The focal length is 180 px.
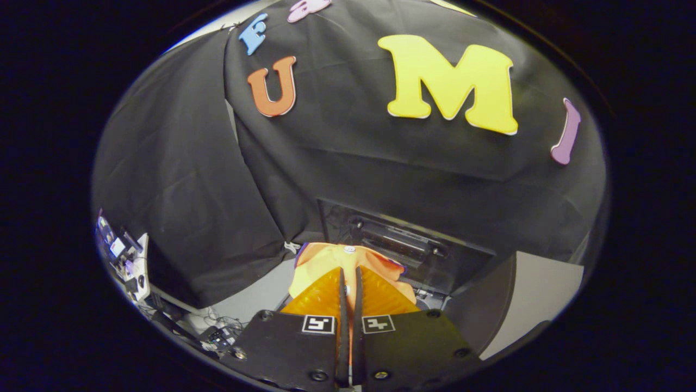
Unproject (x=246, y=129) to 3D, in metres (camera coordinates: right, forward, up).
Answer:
(-0.566, 0.730, 0.413)

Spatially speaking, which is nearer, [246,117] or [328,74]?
[328,74]

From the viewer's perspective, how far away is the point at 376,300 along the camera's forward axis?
8.6 cm

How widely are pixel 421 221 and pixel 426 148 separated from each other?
1.112 ft

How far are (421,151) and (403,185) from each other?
15.8 cm

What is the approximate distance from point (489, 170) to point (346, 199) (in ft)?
1.897

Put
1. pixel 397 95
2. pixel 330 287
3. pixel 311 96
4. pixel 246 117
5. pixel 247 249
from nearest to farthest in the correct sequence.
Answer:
pixel 330 287 < pixel 397 95 < pixel 311 96 < pixel 246 117 < pixel 247 249

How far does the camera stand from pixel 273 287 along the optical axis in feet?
2.965

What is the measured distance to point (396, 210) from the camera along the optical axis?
674 millimetres

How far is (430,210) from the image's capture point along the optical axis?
23.37 inches

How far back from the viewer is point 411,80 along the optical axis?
1.061 ft

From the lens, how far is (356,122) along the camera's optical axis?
0.492 metres

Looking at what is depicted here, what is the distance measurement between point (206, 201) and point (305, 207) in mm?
599

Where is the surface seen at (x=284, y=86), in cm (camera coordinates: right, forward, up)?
(-25.2, 47.9, 46.9)

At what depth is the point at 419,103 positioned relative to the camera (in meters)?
0.364

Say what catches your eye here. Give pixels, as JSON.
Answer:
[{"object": "orange clothes", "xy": [326, 259]}]

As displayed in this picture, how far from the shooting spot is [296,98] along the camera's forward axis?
50.4 cm

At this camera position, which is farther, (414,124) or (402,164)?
(402,164)
